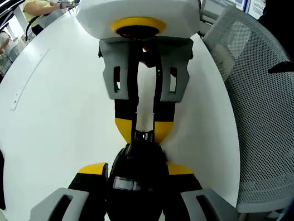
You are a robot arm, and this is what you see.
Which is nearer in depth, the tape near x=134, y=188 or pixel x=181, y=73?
tape near x=134, y=188
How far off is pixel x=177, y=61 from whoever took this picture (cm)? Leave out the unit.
10.0
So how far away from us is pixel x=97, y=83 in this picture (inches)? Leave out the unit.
8.7
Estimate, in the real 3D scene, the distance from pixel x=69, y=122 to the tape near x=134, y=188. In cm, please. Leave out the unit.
18.0
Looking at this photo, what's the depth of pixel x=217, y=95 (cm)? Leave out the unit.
20.1
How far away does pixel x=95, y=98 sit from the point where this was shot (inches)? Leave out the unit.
8.0
